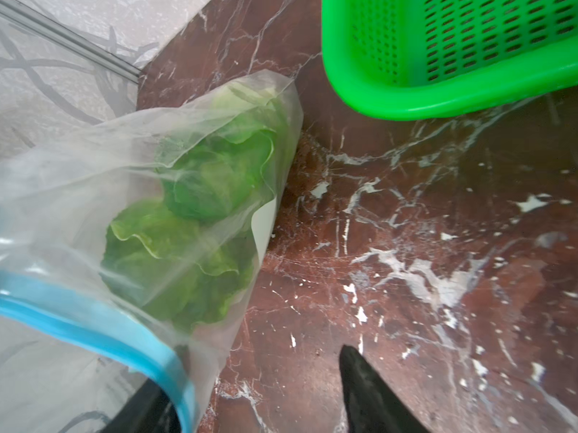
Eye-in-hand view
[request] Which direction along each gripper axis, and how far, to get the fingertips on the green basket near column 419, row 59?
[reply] Right by 0.134 m, then up by 0.109 m, then forward by 0.183 m.
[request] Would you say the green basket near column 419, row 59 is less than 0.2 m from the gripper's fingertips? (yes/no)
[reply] No.
